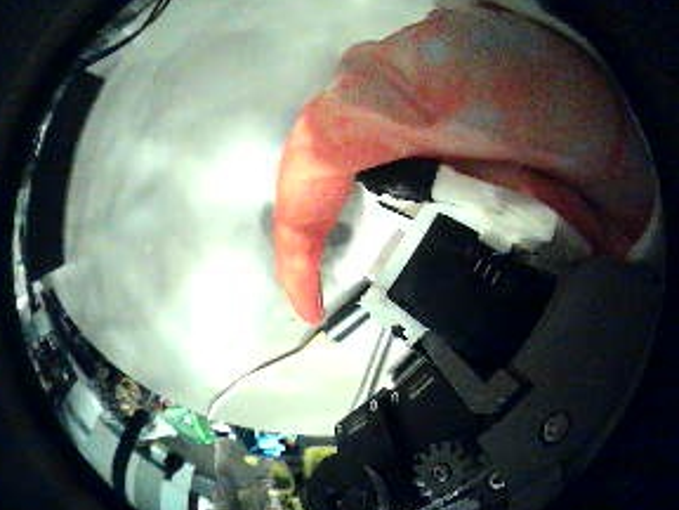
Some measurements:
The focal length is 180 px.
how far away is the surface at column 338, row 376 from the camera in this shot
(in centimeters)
The surface at column 338, row 376 sits 17.9 centimetres from the camera.
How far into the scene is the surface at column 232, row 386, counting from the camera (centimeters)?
The distance between the lens and the surface at column 232, row 386 is 15.7 centimetres.
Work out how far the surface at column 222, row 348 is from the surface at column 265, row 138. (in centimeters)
In the real scene, the surface at column 222, row 348 and the surface at column 265, row 138 are separated by 20.0 centimetres, point to point.
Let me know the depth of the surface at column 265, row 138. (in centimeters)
The surface at column 265, row 138 sits 11.7 centimetres from the camera.
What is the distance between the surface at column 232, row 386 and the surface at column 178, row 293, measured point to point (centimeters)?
In the real scene, the surface at column 232, row 386 and the surface at column 178, row 293 are separated by 12.2 centimetres, point to point.
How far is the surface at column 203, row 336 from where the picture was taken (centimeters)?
The surface at column 203, row 336 sits 14.2 centimetres from the camera.
